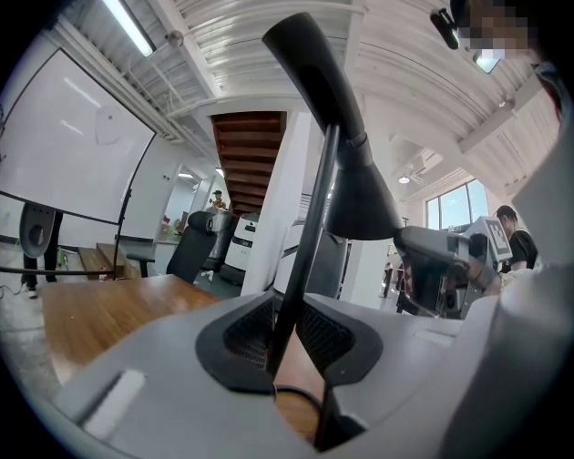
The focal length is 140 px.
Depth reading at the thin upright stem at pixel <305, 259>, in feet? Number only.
0.3
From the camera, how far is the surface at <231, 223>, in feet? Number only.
7.9
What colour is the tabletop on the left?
The tabletop is brown.
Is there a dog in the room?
No, there isn't.
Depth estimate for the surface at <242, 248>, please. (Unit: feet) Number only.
6.4
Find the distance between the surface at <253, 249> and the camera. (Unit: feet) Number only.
4.0
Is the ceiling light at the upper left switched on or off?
The ceiling light is switched on.
